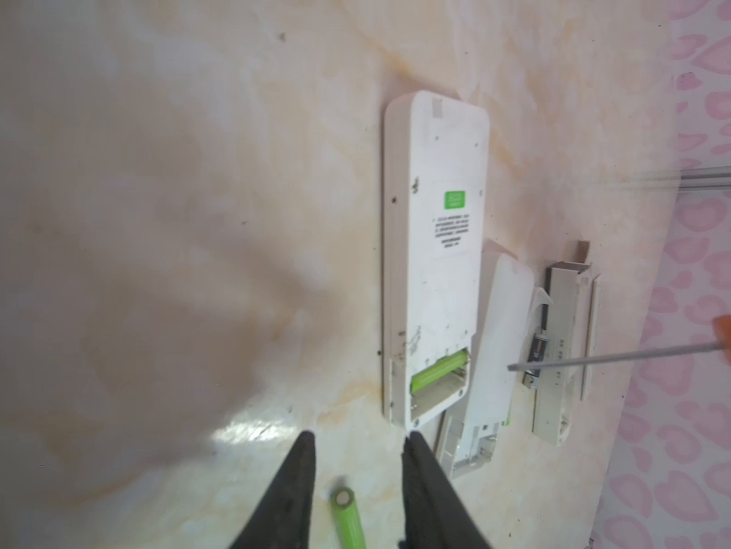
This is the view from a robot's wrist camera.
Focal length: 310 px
> how far pixel [484, 334] from pixel [664, 83]
Use centimetres.
51.5 cm
> Determine whether pixel [193, 245] is positioned farther from the camera than pixel [286, 512].
yes
> Looking at this photo, what's the depth of pixel [140, 188] (centimetres)?
7.7 cm
